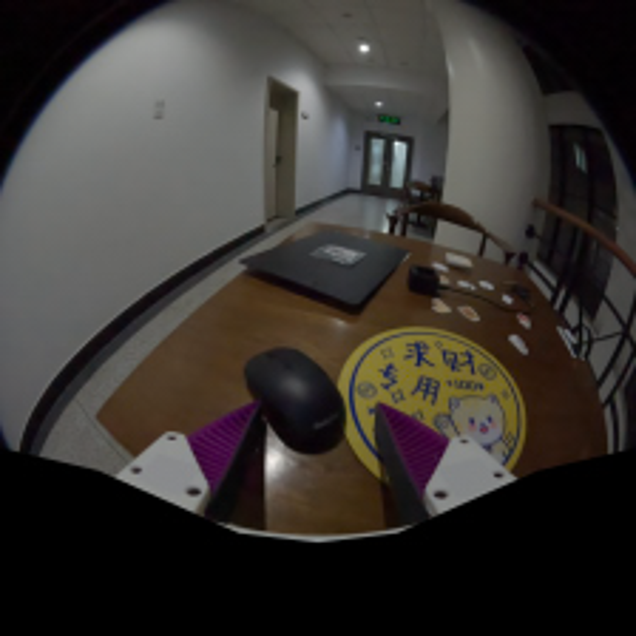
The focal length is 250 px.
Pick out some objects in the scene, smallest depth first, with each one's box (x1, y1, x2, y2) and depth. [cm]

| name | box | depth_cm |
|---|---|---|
| yellow round mouse pad | [338, 327, 525, 477] | 24.2 |
| small sticker | [508, 335, 528, 355] | 29.7 |
| small sticker | [432, 298, 451, 312] | 37.2 |
| black power adapter | [409, 264, 440, 295] | 38.8 |
| black laptop | [241, 230, 409, 309] | 43.1 |
| black power adapter | [511, 284, 531, 301] | 43.3 |
| wooden chair | [386, 202, 517, 264] | 115.8 |
| wooden chair | [400, 179, 440, 233] | 387.9 |

